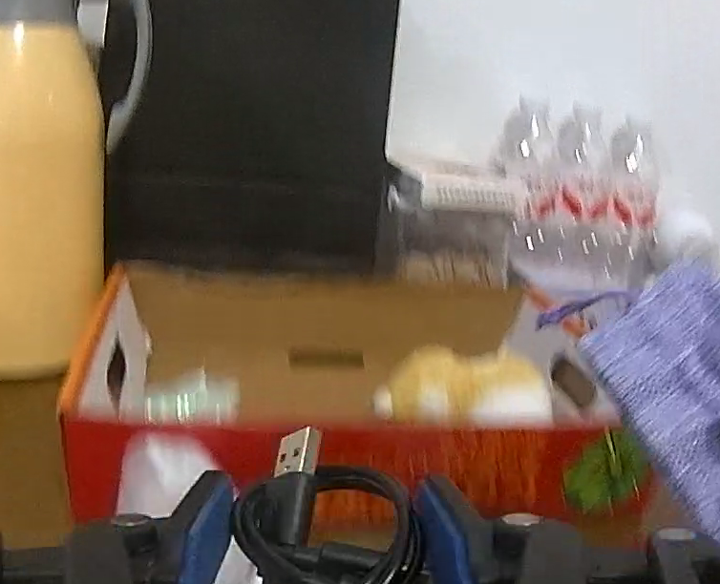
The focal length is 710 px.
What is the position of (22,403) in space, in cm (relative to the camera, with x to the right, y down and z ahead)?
(-23.0, 7.5, 44.4)

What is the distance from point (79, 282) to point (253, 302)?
0.133m

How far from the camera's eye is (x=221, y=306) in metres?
0.537

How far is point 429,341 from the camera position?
0.579 metres

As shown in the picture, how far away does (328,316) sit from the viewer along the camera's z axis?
21.86 inches

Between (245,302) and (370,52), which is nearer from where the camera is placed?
(245,302)

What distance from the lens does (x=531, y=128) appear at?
71.3cm

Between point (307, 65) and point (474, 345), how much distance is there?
27.5 centimetres

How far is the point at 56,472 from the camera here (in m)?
0.375

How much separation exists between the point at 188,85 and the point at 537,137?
358 millimetres

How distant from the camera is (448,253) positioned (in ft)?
2.095

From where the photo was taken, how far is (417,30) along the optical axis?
696mm

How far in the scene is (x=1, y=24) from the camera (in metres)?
0.422

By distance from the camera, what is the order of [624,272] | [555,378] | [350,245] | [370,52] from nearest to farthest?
[555,378] < [370,52] < [350,245] < [624,272]

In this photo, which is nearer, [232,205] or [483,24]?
[232,205]

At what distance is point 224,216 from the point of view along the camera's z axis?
2.027 ft

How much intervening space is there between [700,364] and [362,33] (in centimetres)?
45.3

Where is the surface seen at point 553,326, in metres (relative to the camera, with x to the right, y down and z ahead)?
(0.148, 0.026, 0.532)

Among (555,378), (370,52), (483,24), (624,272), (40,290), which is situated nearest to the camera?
(40,290)

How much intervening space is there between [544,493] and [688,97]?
1.908ft

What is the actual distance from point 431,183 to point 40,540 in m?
0.398

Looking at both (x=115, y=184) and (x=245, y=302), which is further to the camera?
(x=115, y=184)

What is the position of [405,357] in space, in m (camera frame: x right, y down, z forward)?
(0.037, 0.053, 0.580)
